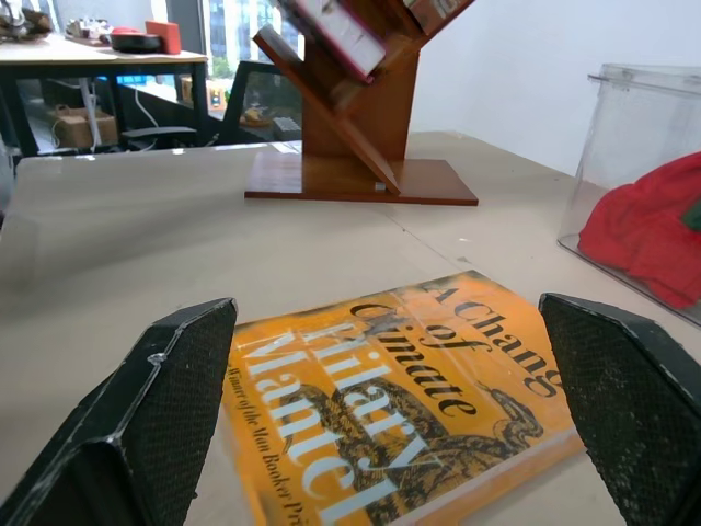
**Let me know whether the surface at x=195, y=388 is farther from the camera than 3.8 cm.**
yes

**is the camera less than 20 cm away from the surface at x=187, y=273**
no

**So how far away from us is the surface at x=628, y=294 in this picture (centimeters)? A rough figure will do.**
39 cm

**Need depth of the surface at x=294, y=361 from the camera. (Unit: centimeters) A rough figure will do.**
26 cm

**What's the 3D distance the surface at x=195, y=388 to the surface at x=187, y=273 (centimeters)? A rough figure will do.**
32 cm

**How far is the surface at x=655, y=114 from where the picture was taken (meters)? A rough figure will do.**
0.36 m

